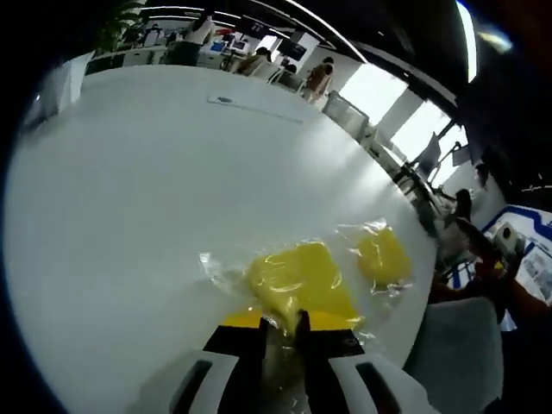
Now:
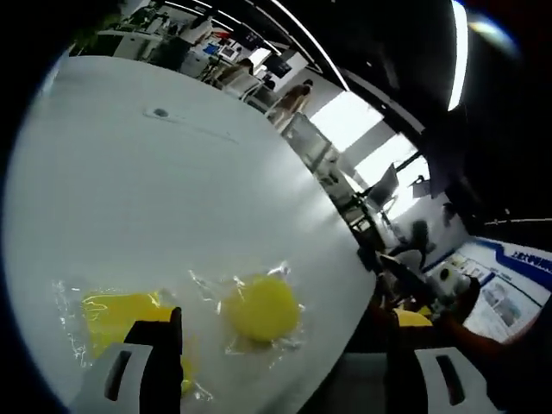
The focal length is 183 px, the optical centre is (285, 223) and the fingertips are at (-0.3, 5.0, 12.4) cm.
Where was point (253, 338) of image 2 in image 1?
[381, 280]
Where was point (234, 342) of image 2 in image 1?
[374, 284]
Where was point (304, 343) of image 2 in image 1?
[410, 286]
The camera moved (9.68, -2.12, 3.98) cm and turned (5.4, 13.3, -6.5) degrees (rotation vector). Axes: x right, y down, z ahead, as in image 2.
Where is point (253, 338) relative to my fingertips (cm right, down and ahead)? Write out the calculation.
In image 1: (381, 280)
Lens distortion: too large to triangulate
Estimated depth ≈ 17.7 cm
Right of the camera ≈ -3.7 cm
Down from the camera ≈ 13.1 cm
Offset = (right, down, depth) − fingertips = (-3.7, 13.1, 17.7) − (-0.3, 5.0, 12.4) = (-3.4, 8.1, 5.3) cm
Between the fingers? no
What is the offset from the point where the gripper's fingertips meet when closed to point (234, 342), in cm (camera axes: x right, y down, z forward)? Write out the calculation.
In image 1: (374, 284)
Lens distortion: too large to triangulate
Estimated depth ≈ 15.8 cm
Right of the camera ≈ -5.4 cm
Down from the camera ≈ 12.6 cm
Offset = (right, down, depth) − fingertips = (-5.4, 12.6, 15.8) − (-0.3, 5.0, 12.4) = (-5.1, 7.6, 3.4) cm
Between the fingers? no
